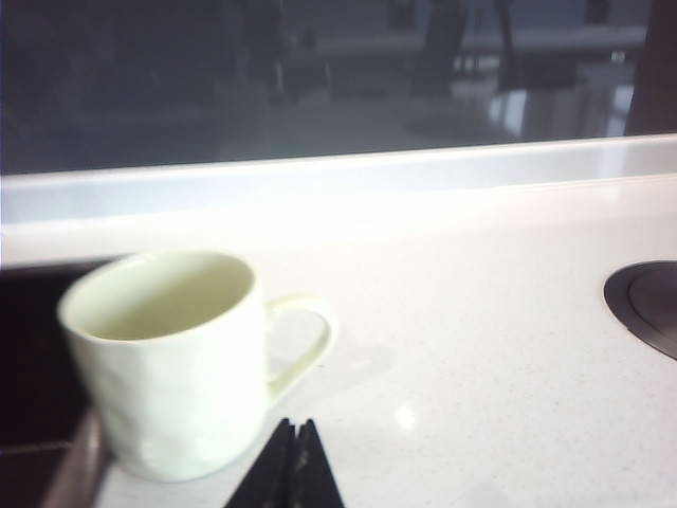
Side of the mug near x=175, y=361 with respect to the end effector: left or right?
It's left for the mug near x=175, y=361.
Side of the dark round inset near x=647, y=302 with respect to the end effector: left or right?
It's right for the dark round inset near x=647, y=302.
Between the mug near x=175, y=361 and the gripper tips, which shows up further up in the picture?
In the picture, the mug near x=175, y=361 appears further up.
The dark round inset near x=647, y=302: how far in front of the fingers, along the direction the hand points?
Around 10 inches forward.
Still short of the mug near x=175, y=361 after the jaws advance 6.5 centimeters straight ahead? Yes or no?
yes
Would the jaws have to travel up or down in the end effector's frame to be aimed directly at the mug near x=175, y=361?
In gripper coordinates, pointing straight at the mug near x=175, y=361 requires the gripper to move down.
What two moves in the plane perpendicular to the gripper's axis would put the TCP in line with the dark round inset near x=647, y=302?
The gripper should go 10 inches right and 6 inches down.
